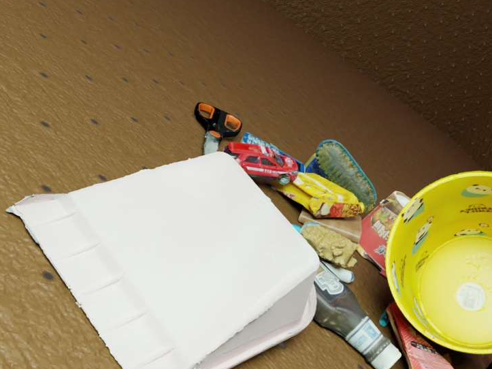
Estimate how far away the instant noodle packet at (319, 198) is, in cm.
99.6
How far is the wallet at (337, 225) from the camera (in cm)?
101.2
